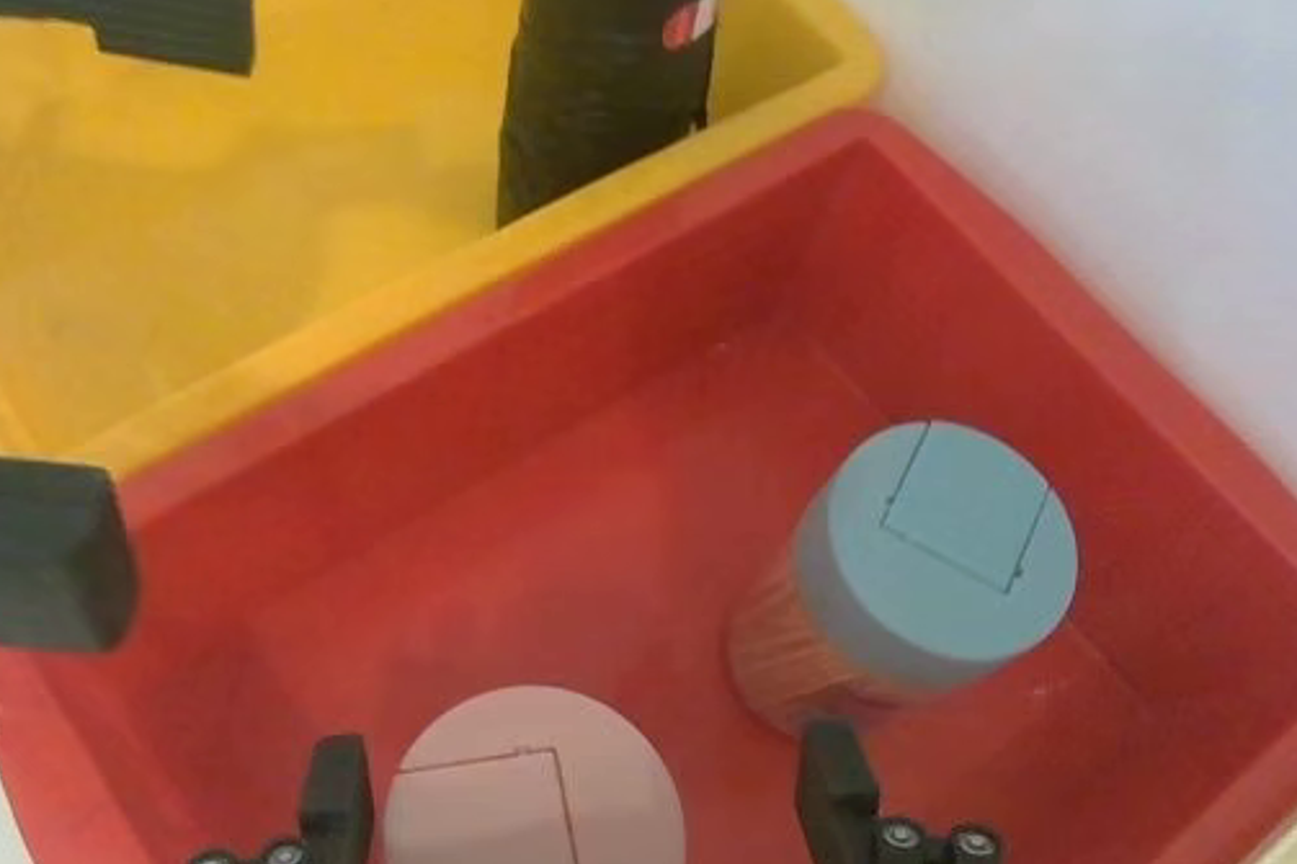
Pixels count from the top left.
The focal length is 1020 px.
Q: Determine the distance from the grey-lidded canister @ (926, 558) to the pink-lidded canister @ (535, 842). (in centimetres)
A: approximately 8.9 cm
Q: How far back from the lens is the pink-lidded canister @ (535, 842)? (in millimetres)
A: approximately 161 mm
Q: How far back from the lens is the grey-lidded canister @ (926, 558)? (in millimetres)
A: approximately 186 mm
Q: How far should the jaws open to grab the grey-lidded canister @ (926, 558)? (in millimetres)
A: approximately 46 mm
